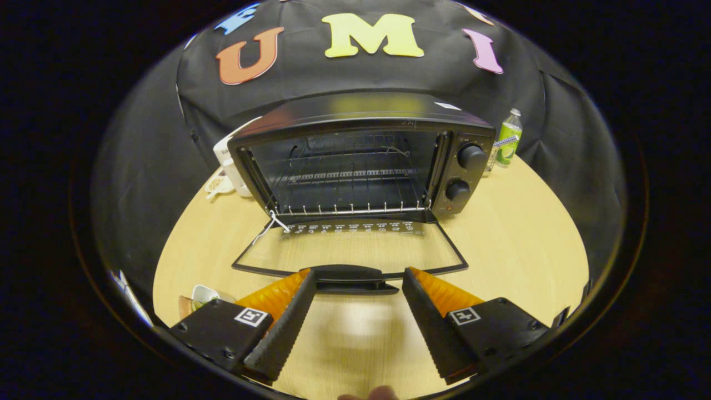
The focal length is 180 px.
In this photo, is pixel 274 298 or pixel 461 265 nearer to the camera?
pixel 274 298

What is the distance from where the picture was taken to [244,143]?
0.166m

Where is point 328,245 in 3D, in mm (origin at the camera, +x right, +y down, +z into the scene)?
(-50, 77, 268)

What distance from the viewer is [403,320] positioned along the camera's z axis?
173mm

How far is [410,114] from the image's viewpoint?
6.50 inches

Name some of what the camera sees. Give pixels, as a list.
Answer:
- glass door [350,250]
- small white dish [203,293]
- toaster oven [361,158]
- wire rack [346,178]
- green bottle [509,152]
- wooden table [516,244]

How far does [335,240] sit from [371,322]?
154 millimetres

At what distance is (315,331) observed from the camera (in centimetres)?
16.3

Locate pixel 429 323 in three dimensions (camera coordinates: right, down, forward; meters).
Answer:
(0.039, 0.079, 0.072)

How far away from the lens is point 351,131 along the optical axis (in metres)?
0.166

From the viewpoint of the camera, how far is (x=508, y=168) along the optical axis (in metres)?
0.395

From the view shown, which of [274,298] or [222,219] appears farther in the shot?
[222,219]

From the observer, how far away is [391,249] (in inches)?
10.07

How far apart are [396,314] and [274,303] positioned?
0.168 m

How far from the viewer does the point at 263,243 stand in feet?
0.901

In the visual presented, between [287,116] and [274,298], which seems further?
[287,116]

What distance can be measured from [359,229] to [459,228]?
0.563 feet

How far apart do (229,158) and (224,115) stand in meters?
0.474
